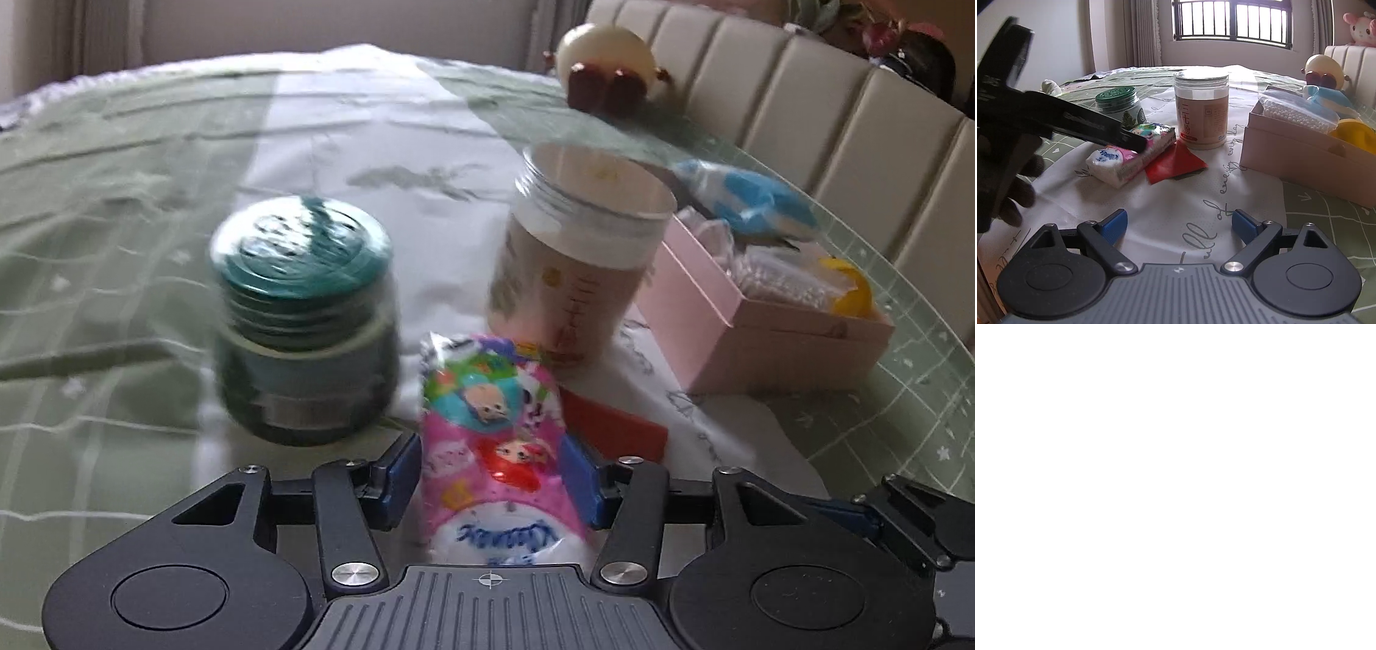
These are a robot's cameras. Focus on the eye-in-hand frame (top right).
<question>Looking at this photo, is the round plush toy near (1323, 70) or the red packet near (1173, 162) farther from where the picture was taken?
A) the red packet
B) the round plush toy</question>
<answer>B</answer>
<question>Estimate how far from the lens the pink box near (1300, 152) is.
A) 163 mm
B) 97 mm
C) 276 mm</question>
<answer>A</answer>
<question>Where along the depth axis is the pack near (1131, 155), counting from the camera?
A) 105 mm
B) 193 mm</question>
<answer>B</answer>
